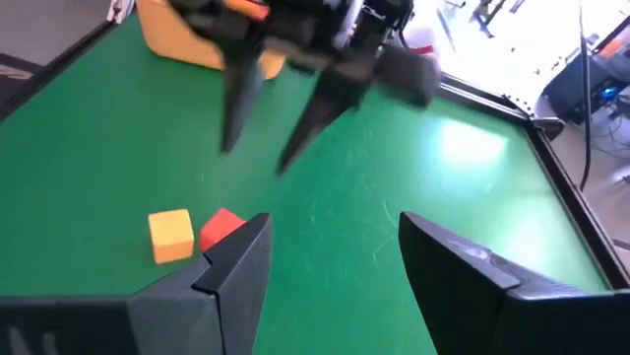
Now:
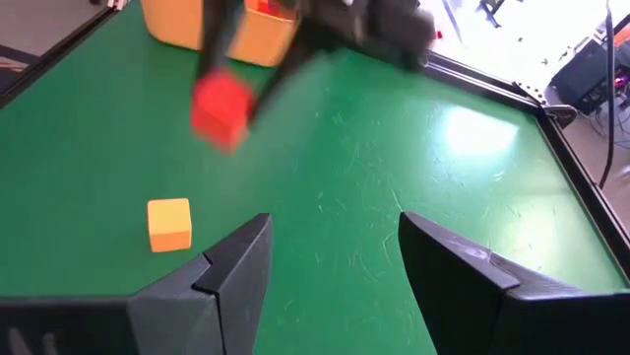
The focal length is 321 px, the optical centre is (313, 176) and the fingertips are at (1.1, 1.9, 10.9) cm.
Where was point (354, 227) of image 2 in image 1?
[345, 238]
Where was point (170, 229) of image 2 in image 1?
[173, 239]
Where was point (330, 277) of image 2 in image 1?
[322, 287]
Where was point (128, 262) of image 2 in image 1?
[128, 269]
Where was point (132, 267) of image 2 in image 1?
[132, 273]
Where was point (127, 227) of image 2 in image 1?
[127, 235]
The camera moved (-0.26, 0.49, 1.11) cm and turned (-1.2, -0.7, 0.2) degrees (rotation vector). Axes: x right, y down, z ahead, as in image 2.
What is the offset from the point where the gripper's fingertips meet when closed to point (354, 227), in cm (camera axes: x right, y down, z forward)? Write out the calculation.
In image 1: (345, 238)
Lens distortion: small
Corrected for the turn = (345, 238) rotated by (1.2, 0.7, -0.2) degrees = (349, 231)
Shift in x = 349 − 354 = -5 px, too small to triangulate
Depth ≈ 32.3 cm
Right of the camera = (x − centre x) × depth ÷ focal length = (354 − 313) × 32.3 ÷ 321 = 4.1 cm
Down from the camera = (y − centre y) × depth ÷ focal length = (227 − 176) × 32.3 ÷ 321 = 5.1 cm
From the fingertips = (right, down, depth) − fingertips = (4.1, 5.1, 32.3) − (1.1, 1.9, 10.9) = (3.0, 3.2, 21.4) cm
Between the fingers? no
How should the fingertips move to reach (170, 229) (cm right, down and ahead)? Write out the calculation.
In image 1: (173, 239)
Lens distortion: small
Corrected for the turn = (173, 239) rotated by (1.2, 0.7, -0.2) degrees = (178, 232)
Shift in x = 178 − 170 = 8 px, too small to triangulate
Depth ≈ 23.4 cm
Right of the camera = (x − centre x) × depth ÷ focal length = (170 − 313) × 23.4 ÷ 321 = -10.4 cm
Down from the camera = (y − centre y) × depth ÷ focal length = (229 − 176) × 23.4 ÷ 321 = 3.9 cm
From the fingertips = (right, down, depth) − fingertips = (-10.4, 3.9, 23.4) − (1.1, 1.9, 10.9) = (-11.5, 2.0, 12.5) cm
Between the fingers? no
